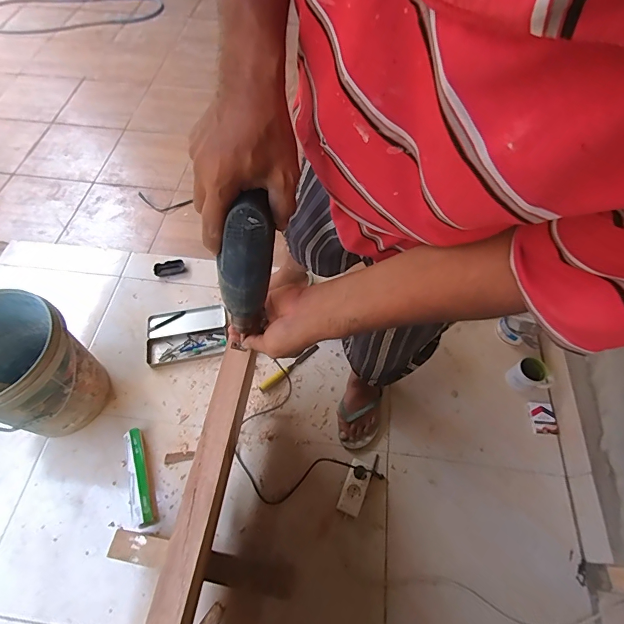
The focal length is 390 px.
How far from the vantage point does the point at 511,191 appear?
0.22 metres

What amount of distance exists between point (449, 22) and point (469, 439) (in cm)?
115.4

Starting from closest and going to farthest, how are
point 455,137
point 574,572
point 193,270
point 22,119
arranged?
point 455,137, point 574,572, point 193,270, point 22,119

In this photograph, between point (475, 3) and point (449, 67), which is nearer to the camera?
point (475, 3)

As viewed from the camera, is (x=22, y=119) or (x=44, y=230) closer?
(x=44, y=230)

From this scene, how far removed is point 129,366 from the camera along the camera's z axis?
1.23 m

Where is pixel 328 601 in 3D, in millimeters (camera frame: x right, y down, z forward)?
(37, 691, 930)

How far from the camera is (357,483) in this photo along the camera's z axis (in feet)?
3.42

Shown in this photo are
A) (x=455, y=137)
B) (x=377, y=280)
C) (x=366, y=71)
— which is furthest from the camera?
(x=377, y=280)

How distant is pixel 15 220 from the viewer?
5.242 feet

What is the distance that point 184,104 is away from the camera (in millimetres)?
2045

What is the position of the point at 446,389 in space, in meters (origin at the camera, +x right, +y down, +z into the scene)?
(0.416, 0.239, 1.213)

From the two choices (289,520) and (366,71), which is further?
(289,520)

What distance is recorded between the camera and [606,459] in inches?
38.60

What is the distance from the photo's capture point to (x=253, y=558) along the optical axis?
95.8 cm

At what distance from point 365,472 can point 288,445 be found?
0.750ft

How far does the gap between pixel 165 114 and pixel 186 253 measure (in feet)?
3.31

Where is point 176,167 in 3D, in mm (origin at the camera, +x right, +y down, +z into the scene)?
(-629, -667, 1762)

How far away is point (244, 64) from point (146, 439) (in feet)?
3.52

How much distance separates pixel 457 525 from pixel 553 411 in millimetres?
443

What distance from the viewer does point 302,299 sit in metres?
0.45

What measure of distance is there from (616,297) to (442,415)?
968mm

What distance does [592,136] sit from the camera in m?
0.17
